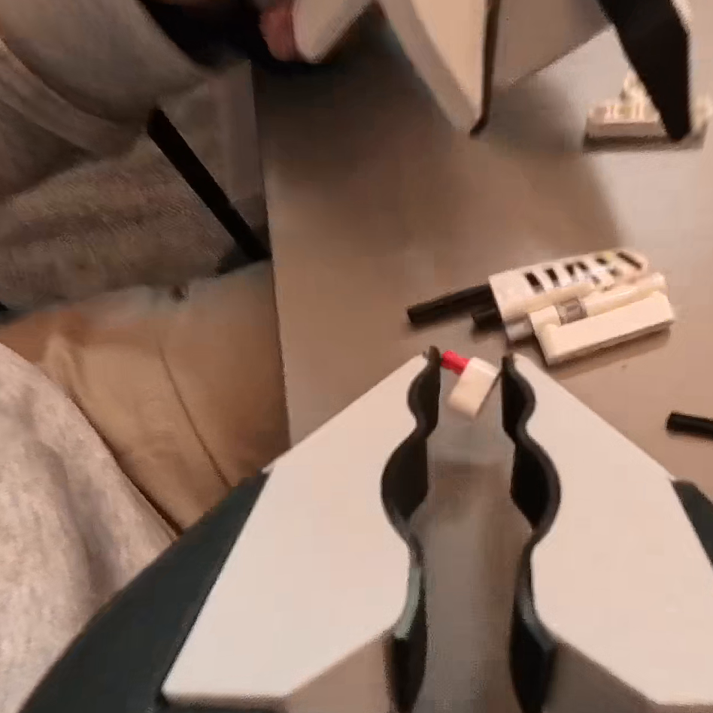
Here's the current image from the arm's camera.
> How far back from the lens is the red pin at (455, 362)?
approx. 15.4 centimeters
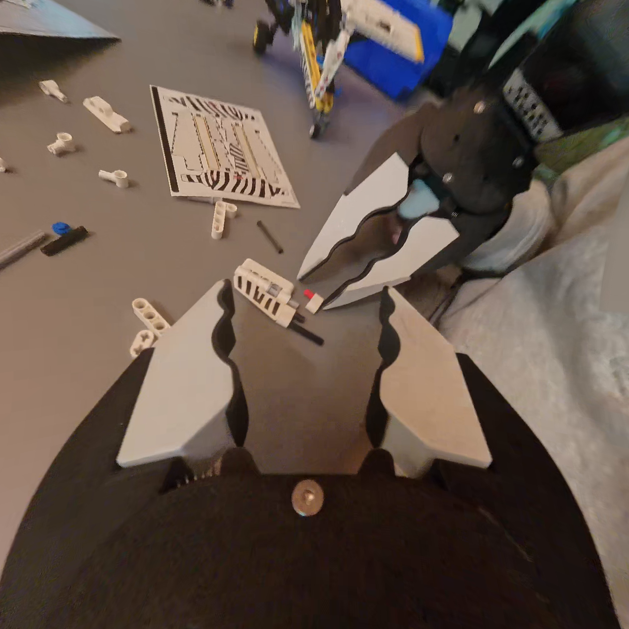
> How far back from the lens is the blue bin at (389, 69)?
approx. 44.3 centimeters
